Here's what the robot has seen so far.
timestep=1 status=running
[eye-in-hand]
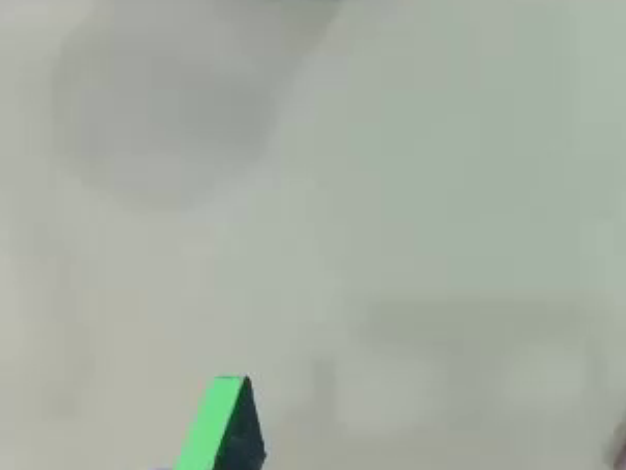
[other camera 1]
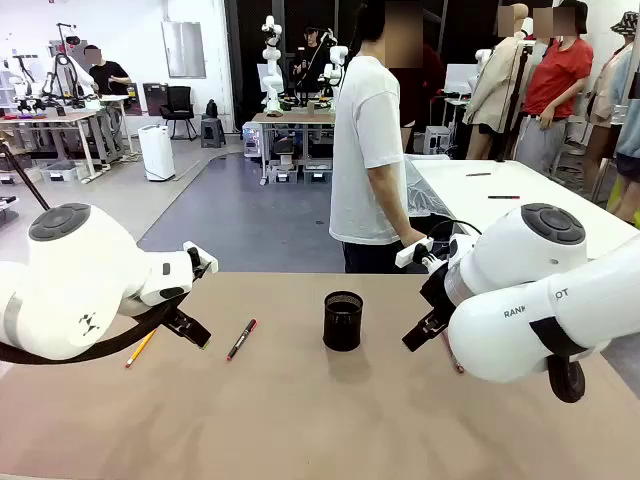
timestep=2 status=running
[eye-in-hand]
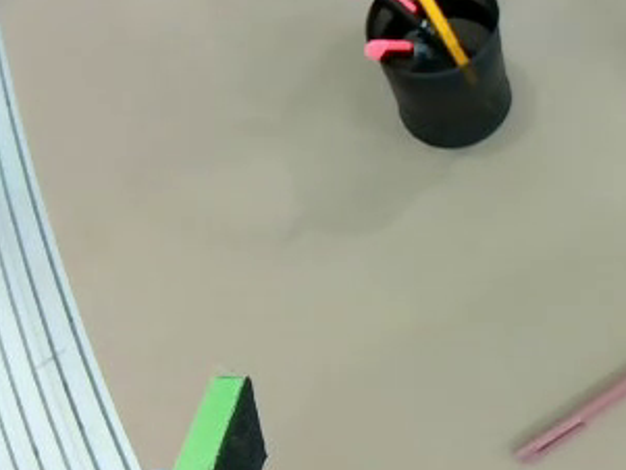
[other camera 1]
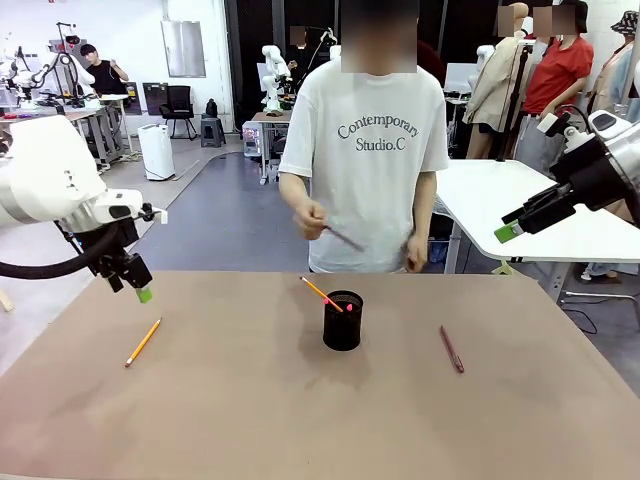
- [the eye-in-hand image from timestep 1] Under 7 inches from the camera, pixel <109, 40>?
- No
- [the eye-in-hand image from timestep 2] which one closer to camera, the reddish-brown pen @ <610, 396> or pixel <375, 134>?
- The reddish-brown pen @ <610, 396>
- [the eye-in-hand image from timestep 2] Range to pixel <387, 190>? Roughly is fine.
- Approximately 20 inches
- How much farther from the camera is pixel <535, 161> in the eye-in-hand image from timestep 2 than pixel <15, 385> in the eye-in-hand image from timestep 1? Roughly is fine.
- 9 inches
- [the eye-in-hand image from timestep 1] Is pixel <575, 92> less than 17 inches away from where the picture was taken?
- Yes
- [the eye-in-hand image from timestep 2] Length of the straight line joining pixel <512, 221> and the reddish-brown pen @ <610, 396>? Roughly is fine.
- Approximately 5 inches
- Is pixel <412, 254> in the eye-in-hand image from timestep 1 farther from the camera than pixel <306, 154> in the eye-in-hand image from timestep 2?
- No
